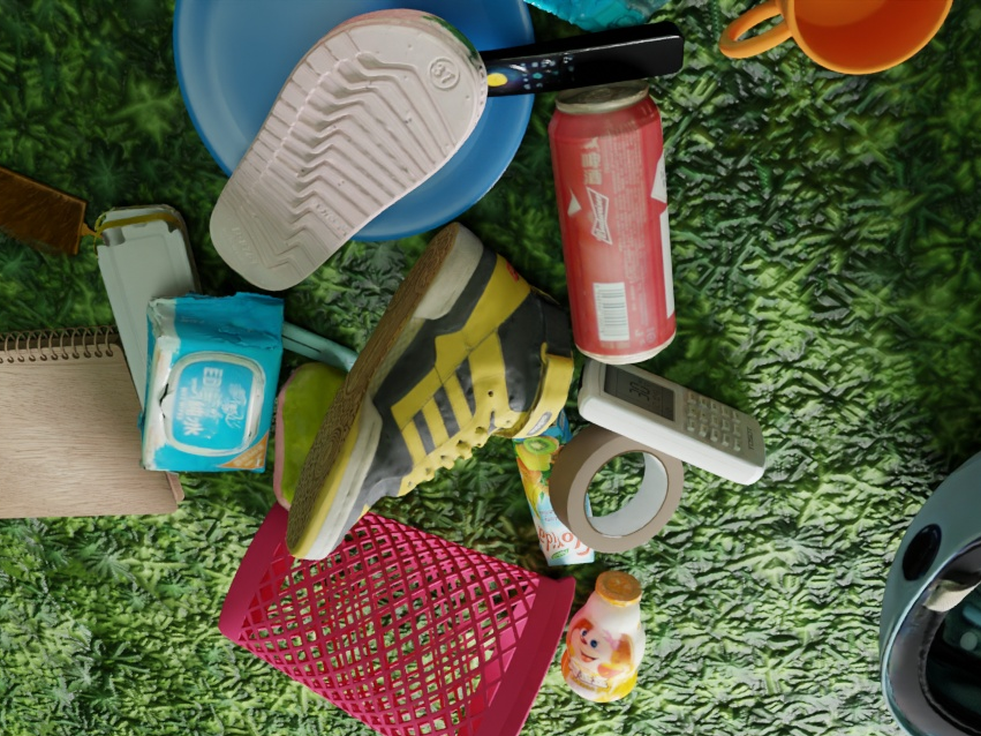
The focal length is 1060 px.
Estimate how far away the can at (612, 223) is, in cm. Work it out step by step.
Edges: (599, 85), (633, 363)
Actual size across the view ≈ 17.4 cm
Size in the image = √((633 - 599)² + (363 - 85)²) = 280 px
Depth = focal length · actual size / size in the image = 1060 · 17.4 / 280 = 65.9 cm
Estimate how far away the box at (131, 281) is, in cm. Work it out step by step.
Edges: (103, 214), (141, 409)
Actual size across the view ≈ 14.5 cm
Size in the image = √((141 - 103)² + (409 - 214)²) = 199 px
Depth = focal length · actual size / size in the image = 1060 · 14.5 / 199 = 77.2 cm
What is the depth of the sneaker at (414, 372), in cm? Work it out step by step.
Edges: (484, 244), (295, 558)
Actual size across the view ≈ 24.2 cm
Size in the image = √((484 - 295)² + (558 - 244)²) = 366 px
Depth = focal length · actual size / size in the image = 1060 · 24.2 / 366 = 70.1 cm
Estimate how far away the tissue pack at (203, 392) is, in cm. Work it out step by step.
Edges: (210, 296), (210, 471)
Actual size across the view ≈ 12.3 cm
Size in the image = 471 - 296 = 175 px
Depth = focal length · actual size / size in the image = 1060 · 12.3 / 175 = 74.5 cm
